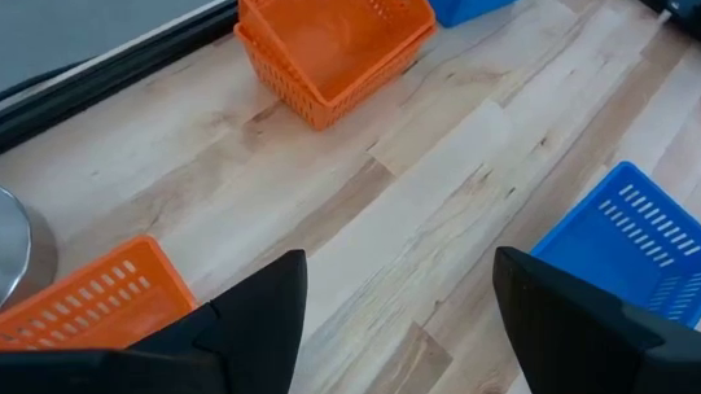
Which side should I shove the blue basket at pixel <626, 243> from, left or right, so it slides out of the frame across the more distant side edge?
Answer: right
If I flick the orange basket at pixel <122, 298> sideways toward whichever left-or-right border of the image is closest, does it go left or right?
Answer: left
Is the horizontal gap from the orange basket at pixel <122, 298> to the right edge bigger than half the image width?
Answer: yes
